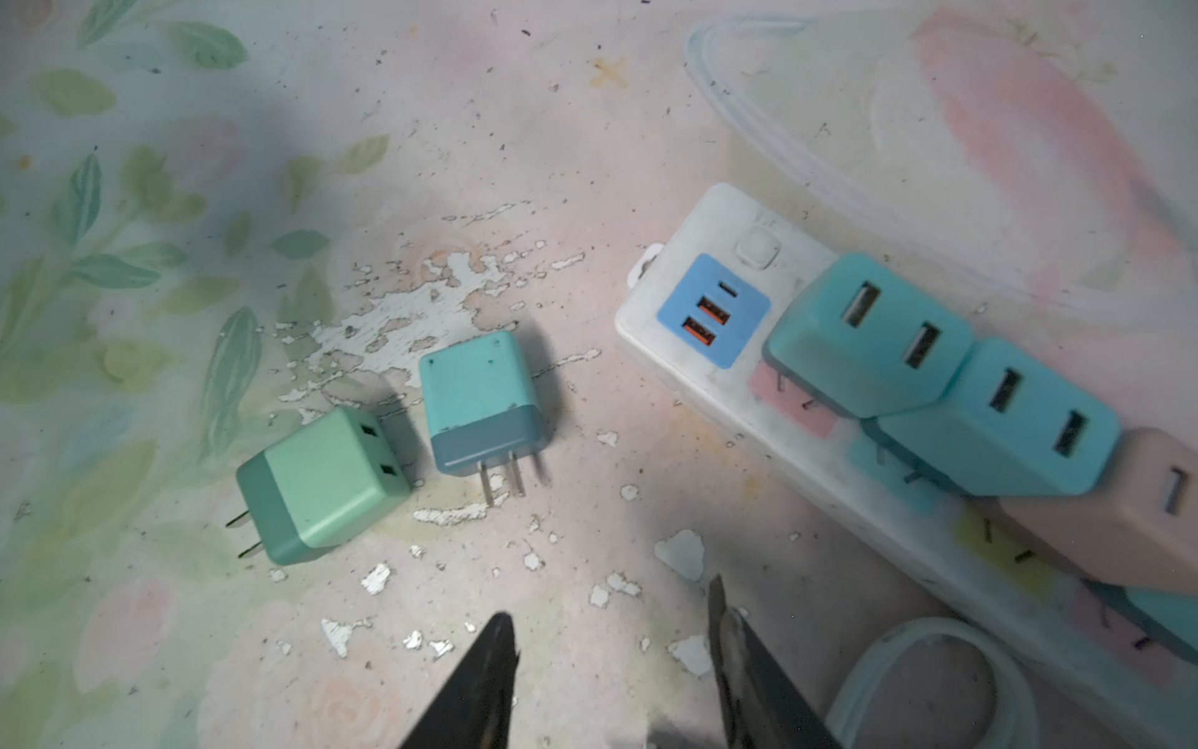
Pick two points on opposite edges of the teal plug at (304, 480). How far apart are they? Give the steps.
True span ≈ 4.3 cm
Opposite edges: (281, 441), (341, 544)
Span in pixels = √((341 - 281)² + (544 - 441)²) = 119 px
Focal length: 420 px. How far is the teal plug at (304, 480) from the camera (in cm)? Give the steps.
Distance = focal length × true span / span in pixels = 420 × 4.3 / 119 = 15.2 cm
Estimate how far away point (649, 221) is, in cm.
21.0
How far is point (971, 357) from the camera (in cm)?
11.4
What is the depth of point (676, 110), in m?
0.224
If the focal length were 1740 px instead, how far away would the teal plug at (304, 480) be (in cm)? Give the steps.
Distance = focal length × true span / span in pixels = 1740 × 4.3 / 119 = 62.9 cm
